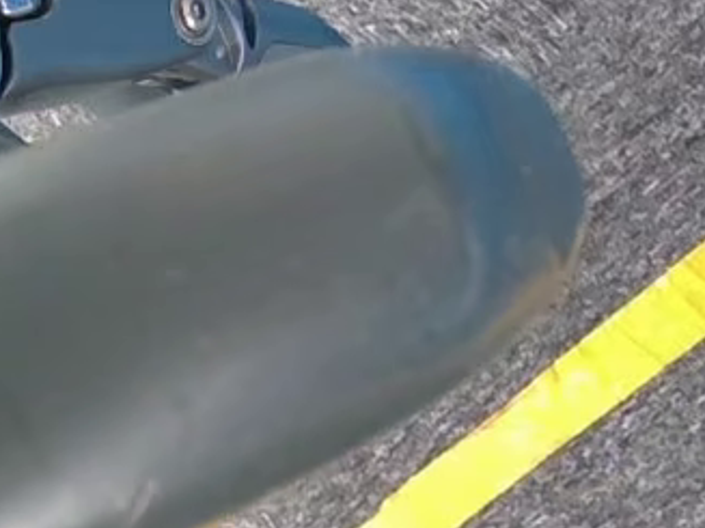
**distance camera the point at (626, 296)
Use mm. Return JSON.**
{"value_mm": 326}

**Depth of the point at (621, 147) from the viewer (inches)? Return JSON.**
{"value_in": 13.2}

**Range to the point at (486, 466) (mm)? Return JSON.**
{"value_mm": 326}

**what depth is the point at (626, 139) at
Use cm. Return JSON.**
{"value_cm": 33.7}

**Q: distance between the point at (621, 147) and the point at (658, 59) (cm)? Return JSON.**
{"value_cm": 3.1}

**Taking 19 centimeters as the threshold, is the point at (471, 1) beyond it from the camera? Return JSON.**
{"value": true}

